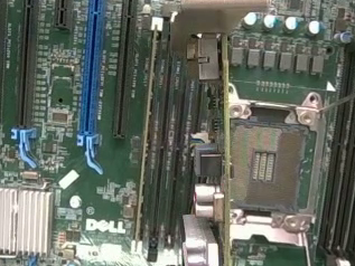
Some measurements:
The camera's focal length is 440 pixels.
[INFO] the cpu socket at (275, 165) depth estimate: 11.4 in
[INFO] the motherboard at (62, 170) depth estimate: 11.3 in
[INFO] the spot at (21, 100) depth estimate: 10.9 in
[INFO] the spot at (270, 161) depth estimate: 11.4 in
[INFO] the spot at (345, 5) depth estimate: 11.2 in
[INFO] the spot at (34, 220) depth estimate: 11.2 in
